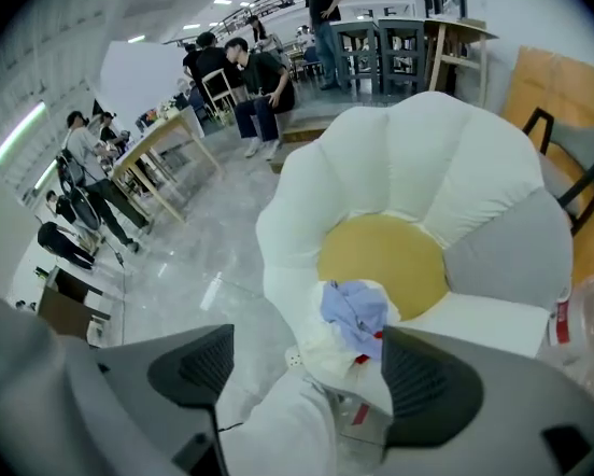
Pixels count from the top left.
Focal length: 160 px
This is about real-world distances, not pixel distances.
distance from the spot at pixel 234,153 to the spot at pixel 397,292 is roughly 73.5 inches
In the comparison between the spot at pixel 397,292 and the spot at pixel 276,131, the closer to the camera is the spot at pixel 397,292.
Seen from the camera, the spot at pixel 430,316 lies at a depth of 9.8 inches.
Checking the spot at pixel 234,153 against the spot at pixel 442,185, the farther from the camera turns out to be the spot at pixel 234,153.
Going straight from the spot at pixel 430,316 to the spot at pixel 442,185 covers 11.4 inches.
